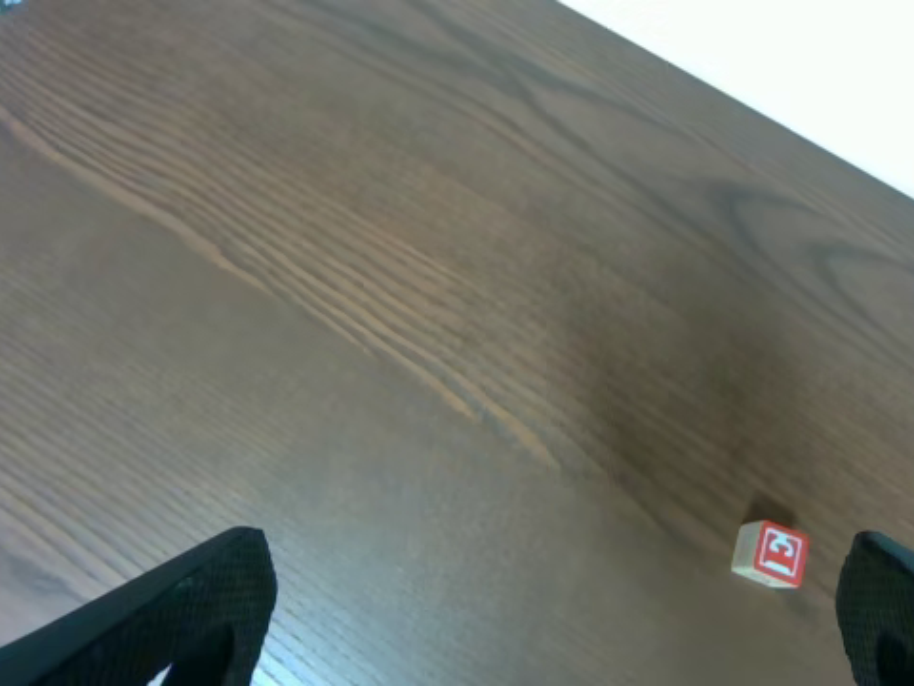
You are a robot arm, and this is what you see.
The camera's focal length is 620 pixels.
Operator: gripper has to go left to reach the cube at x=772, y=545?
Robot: no
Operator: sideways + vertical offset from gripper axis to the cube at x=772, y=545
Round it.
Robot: 0.13 meters to the right and 0.19 meters down
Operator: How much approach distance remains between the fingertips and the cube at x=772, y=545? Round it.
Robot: 0.20 meters
